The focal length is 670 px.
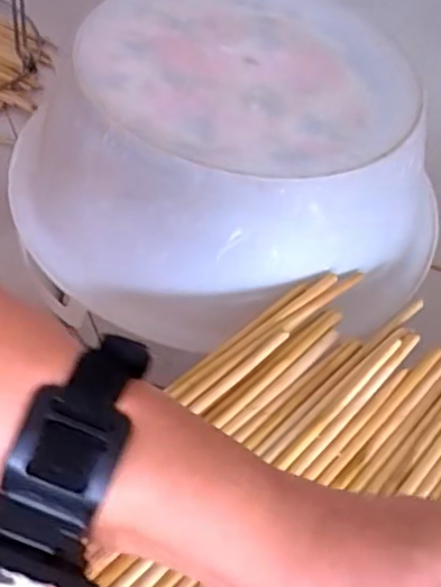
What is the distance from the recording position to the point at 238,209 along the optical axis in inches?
21.81

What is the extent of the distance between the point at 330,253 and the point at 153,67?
24.6 cm

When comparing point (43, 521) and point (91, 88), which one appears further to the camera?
point (91, 88)

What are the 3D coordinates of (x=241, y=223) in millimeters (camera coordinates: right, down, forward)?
(18, -59, 562)

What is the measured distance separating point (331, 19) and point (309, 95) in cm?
17.8

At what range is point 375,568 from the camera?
0.23 m

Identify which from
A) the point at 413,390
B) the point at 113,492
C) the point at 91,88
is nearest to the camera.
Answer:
the point at 113,492

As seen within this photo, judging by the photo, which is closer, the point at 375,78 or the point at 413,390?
the point at 413,390

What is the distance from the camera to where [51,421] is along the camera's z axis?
0.23 m

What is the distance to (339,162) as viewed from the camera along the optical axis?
0.57m

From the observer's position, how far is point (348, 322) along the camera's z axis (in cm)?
64.2

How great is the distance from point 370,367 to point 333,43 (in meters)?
0.38

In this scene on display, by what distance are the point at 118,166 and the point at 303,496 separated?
38.4 centimetres

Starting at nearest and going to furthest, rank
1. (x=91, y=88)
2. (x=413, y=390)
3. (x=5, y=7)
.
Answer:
(x=413, y=390) → (x=91, y=88) → (x=5, y=7)

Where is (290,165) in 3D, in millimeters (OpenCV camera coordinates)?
(59, -108, 561)

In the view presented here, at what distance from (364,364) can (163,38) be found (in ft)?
1.26

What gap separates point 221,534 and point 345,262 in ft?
1.33

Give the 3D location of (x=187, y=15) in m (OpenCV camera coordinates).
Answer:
(-0.035, -0.299, 0.700)

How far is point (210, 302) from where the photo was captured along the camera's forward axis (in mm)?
609

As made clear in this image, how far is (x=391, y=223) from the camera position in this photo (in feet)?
2.08

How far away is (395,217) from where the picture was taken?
636 millimetres

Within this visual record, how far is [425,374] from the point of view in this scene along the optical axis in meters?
0.53

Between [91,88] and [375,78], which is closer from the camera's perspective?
[91,88]
